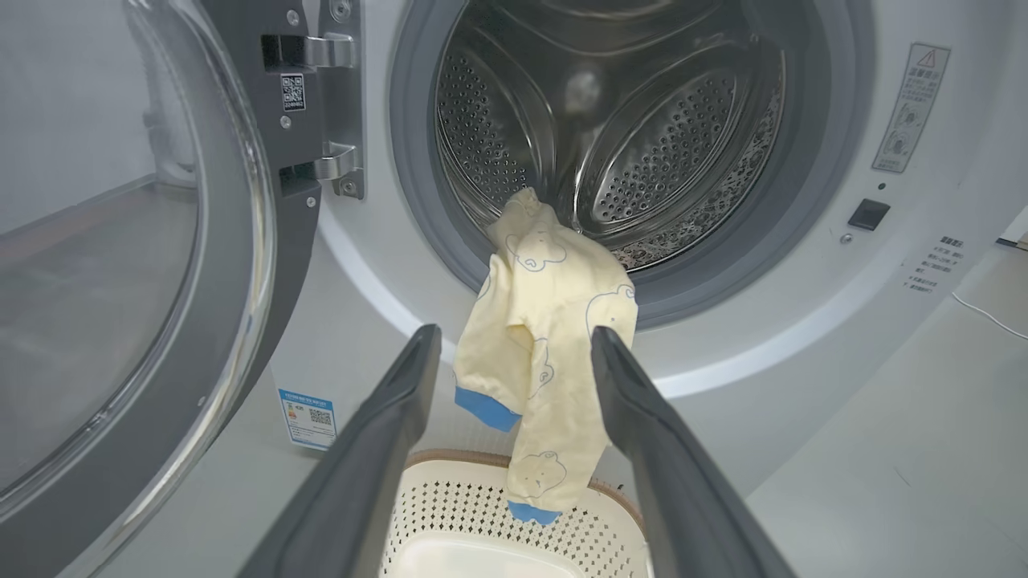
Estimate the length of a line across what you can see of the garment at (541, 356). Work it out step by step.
Real size ≈ 29.6 cm
Edges: (508, 499), (571, 230)
Size in the image = √((571 − 508)² + (499 − 230)²) = 276 px
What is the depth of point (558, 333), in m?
0.336
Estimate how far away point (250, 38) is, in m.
0.195
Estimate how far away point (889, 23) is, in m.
0.223
